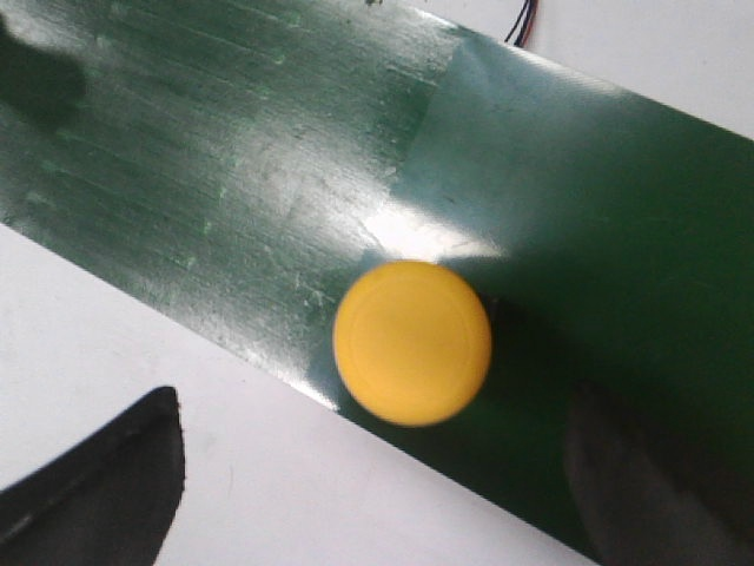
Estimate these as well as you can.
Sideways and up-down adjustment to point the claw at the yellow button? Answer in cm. right 0.6 and up 0.9
